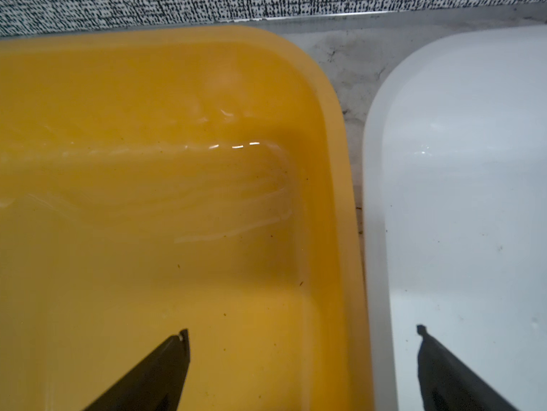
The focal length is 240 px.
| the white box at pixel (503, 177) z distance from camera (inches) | 5.2 |
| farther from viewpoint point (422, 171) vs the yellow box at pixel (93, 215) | yellow box at pixel (93, 215) |
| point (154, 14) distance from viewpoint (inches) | 8.8 |
